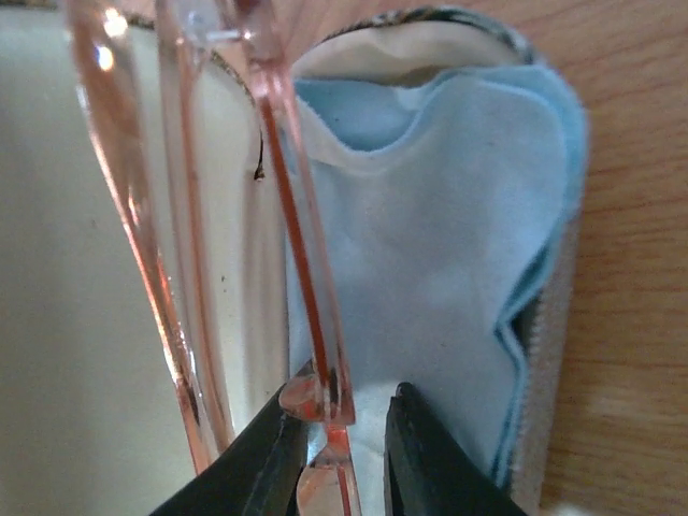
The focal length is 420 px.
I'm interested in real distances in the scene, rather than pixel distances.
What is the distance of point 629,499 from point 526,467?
1.6 centimetres

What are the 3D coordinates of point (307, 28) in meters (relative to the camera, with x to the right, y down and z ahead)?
(-0.008, -0.052, 0.096)

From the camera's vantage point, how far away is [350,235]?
99 millimetres

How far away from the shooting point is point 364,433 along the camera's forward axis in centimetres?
10.1

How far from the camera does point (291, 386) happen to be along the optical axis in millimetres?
88

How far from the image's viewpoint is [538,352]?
7.2 centimetres

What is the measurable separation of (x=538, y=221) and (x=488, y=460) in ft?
0.144

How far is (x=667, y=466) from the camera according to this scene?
0.066m

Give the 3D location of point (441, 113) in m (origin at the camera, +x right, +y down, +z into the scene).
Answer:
(0.019, -0.027, 0.080)

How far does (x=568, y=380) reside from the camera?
0.074m

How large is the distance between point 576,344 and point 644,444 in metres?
0.018

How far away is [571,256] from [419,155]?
0.033 metres

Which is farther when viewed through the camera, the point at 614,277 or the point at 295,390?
the point at 295,390

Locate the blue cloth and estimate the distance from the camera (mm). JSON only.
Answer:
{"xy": [452, 246], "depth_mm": 83}

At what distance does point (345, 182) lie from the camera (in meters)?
0.096

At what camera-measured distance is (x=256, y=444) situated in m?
0.065

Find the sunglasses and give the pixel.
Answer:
(306, 269)

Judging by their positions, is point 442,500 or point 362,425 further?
point 362,425

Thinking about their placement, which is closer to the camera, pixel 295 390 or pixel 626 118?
pixel 626 118
